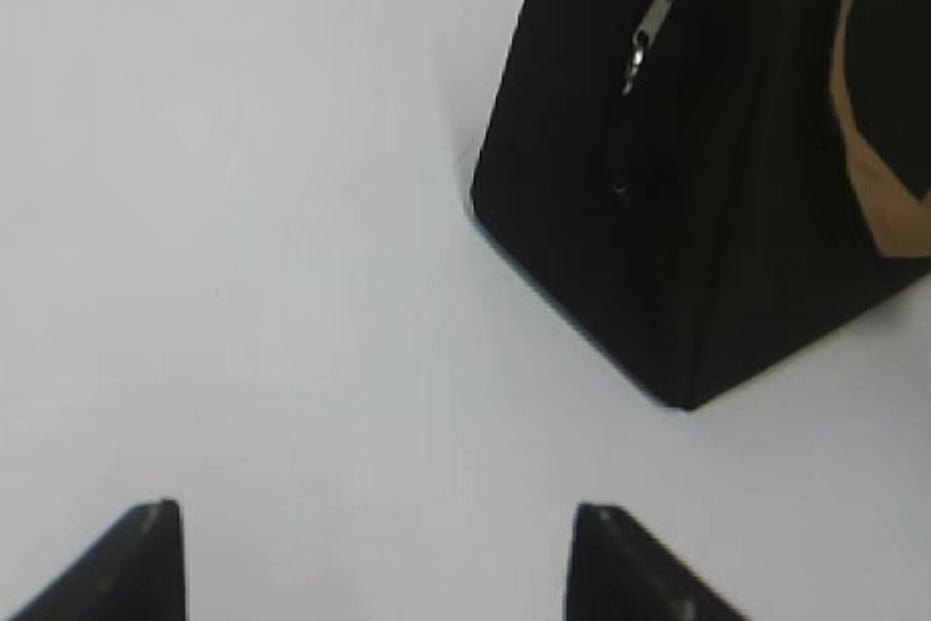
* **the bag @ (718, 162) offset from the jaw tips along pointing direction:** 236 millimetres
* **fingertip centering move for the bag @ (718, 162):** right by 119 millimetres and up by 3 millimetres
